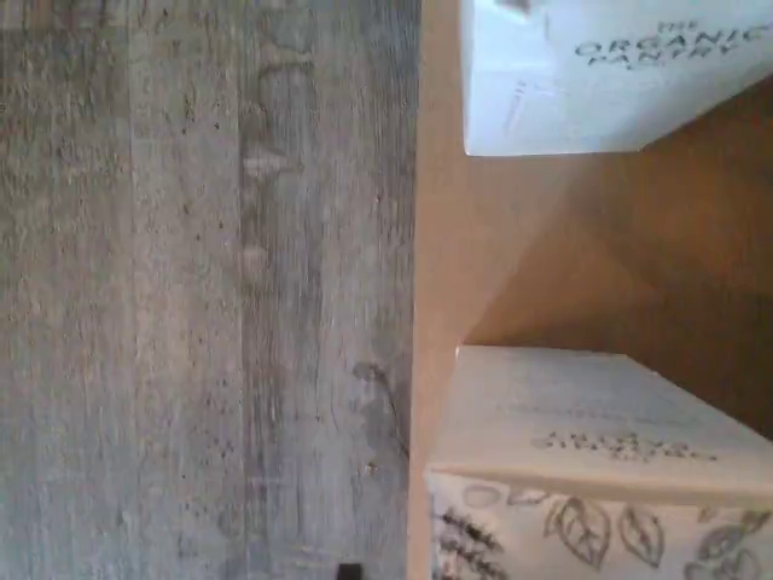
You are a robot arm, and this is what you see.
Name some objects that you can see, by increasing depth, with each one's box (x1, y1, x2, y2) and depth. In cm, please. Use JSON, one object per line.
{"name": "white cardboard box", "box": [426, 347, 773, 580], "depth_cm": 11.1}
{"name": "white cardboard box", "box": [460, 0, 773, 156], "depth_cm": 14.3}

